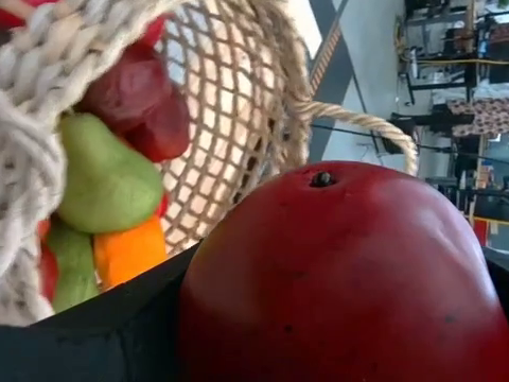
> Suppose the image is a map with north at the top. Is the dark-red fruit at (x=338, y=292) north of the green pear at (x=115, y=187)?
No.
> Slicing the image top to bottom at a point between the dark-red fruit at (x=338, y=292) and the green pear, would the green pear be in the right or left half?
Left.
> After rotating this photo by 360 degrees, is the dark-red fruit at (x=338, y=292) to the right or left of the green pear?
Right.
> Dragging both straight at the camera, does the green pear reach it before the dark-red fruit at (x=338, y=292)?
No.
